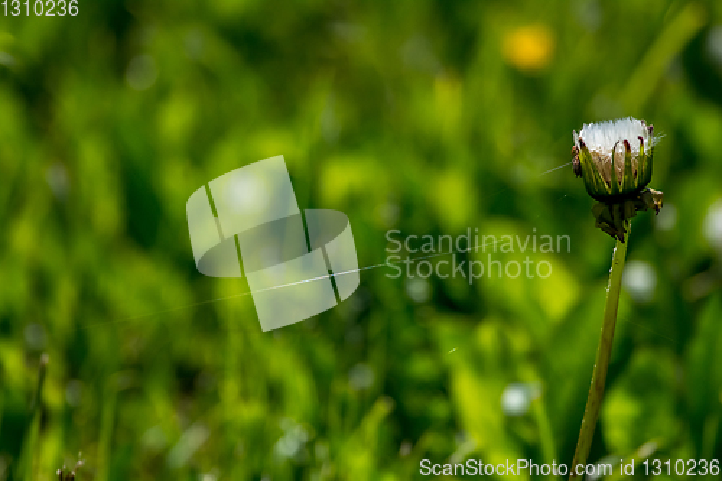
The white fluffy dandelion seed is approximately 17 mm in width.
Straight-line distance, the white fluffy dandelion seed at pixel [615, 156] to the dandelion stem at pixel [601, 356]: 41 mm.
